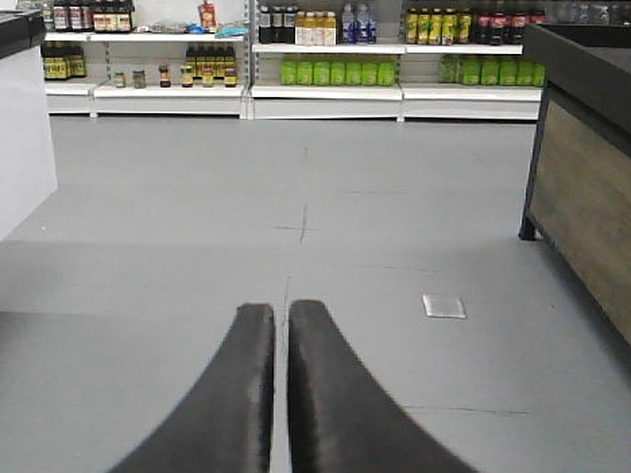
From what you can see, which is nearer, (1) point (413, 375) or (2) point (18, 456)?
(2) point (18, 456)

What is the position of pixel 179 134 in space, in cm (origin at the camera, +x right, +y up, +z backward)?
(-74.6, 56.3, -359.7)

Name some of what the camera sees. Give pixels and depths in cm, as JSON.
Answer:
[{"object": "dark wood-panelled counter", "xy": [614, 192], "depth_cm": 170.1}]

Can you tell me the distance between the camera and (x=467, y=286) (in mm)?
2136

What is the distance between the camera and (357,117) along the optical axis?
3912 millimetres

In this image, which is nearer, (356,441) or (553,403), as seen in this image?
(356,441)

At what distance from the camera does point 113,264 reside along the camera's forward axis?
7.238 feet

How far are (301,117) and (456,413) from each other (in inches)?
102.39

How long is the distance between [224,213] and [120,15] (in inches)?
71.31

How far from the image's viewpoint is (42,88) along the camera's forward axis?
1763 millimetres

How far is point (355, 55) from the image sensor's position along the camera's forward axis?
3.959 metres

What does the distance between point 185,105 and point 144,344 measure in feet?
7.703

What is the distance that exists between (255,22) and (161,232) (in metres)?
2.002

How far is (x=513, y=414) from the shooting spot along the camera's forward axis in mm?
1601

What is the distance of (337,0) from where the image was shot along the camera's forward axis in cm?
389.7

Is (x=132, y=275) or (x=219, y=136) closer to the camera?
(x=132, y=275)

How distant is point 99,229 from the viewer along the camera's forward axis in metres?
2.444

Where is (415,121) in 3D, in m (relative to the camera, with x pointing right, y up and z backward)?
(0.583, 0.670, -3.886)
